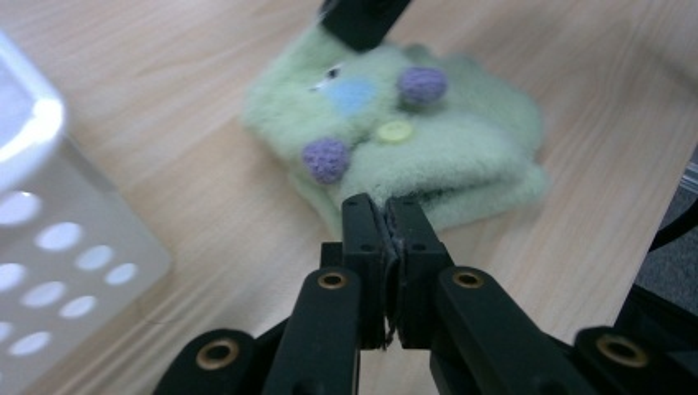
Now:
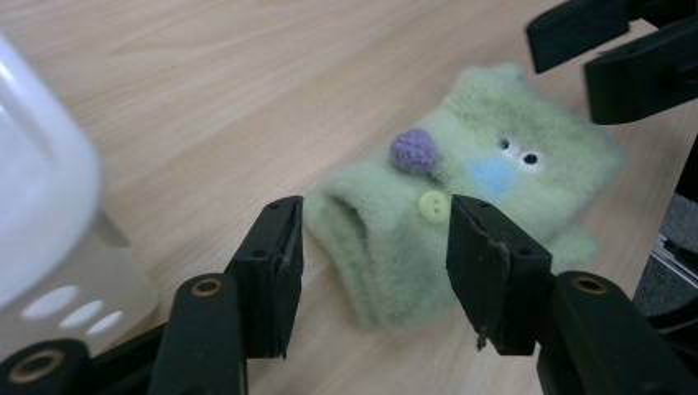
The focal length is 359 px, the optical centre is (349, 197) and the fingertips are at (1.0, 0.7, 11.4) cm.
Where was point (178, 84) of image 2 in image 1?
[188, 91]
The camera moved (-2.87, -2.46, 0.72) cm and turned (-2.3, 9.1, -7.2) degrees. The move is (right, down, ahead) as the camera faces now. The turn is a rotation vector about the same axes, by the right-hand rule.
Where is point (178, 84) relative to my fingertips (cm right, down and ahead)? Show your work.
Same point in image 1: (188, 91)
Lens distortion: small
Corrected for the turn = (188, 91) rotated by (2.3, -9.1, 7.2) degrees = (128, 40)
Shift in x = 128 - 178 = -50 px
Pixels from centre = 128 - 349 = -221 px
Depth = (focal length * move right - pixels from centre * move ahead) / shift = (359 * (-2.87) - (-221) * 0.72) / (-50) = (-1030.33 - (-159.12)) / (-50) = -871.21 / (-50) = 17.4 cm
Right of the camera = (x - centre x) * depth / focal length = (178 - 349) * 17.4 / 359 = -8.3 cm
Down from the camera = (y - centre y) * depth / focal length = (84 - 197) * 17.4 / 359 = -5.5 cm
From the fingertips = (right, down, depth) - fingertips = (-8.3, -5.5, 17.4) - (1.0, 0.7, 11.4) = (-9.3, -6.2, 6.0) cm
Between the fingers? no
